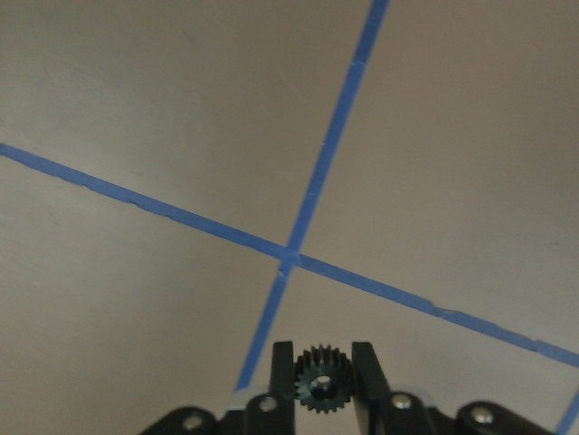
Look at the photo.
Tell me the distance between the camera and the spot at (53, 329). (Unit: mm)

320 millimeters from the camera.

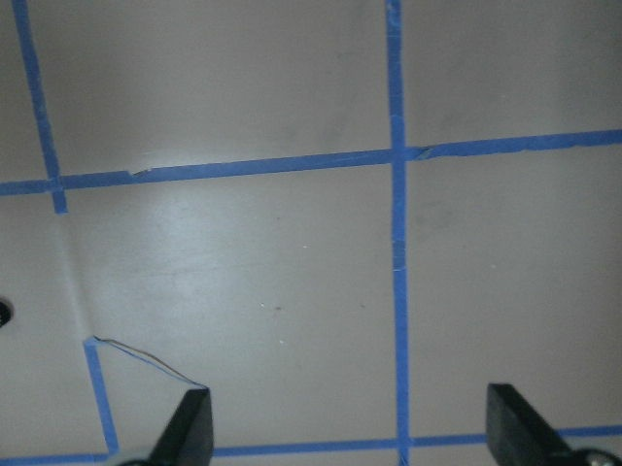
Tell me the distance between the camera and the spot at (420, 215). (Unit: mm)

325 millimeters from the camera.

